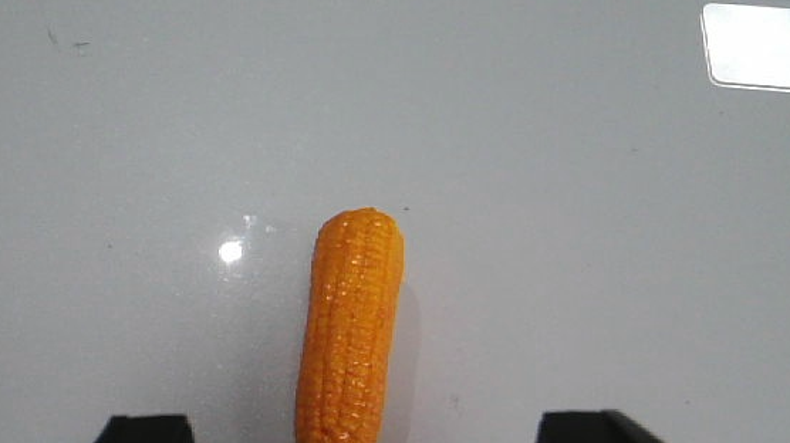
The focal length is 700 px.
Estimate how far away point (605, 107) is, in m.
0.418
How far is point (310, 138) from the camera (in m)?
0.412
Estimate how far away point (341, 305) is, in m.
0.311
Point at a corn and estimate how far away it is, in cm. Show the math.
Position in the image: (358, 256)
Edge pixels: (305, 346), (388, 356)
Size in the image = √((388 - 305)² + (356 - 346)²) = 84 px
Real size ≈ 3.7 cm
Distance from the camera = focal length · real size / size in the image = 700 · 3.7 / 84 = 30.8 cm
